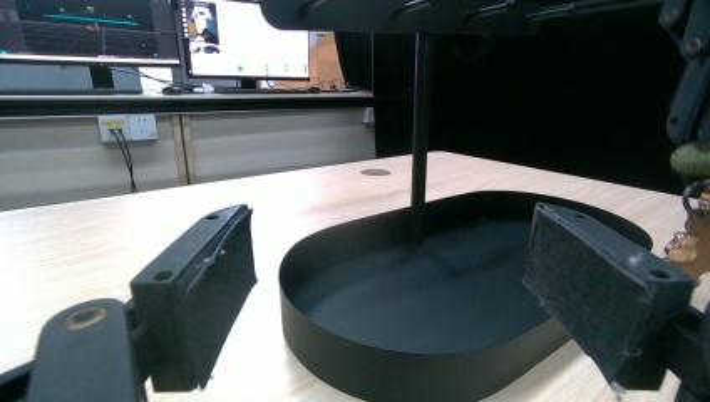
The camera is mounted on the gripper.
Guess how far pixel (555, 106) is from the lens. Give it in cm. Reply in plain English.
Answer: 102.4 centimetres.
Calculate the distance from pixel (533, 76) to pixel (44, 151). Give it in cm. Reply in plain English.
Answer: 153.5 centimetres
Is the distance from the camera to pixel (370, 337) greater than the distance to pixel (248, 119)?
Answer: no
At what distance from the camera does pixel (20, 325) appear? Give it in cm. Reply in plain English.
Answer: Maybe 21.1 centimetres.
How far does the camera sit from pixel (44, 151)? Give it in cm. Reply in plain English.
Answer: Approximately 115.1 centimetres.
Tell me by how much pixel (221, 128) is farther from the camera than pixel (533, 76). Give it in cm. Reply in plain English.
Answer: Something like 37.6 centimetres.
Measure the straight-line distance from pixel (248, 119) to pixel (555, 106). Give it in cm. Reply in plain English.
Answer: Approximately 110.7 centimetres.
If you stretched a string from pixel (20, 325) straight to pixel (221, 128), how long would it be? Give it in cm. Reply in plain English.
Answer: That's roughly 132.7 centimetres.
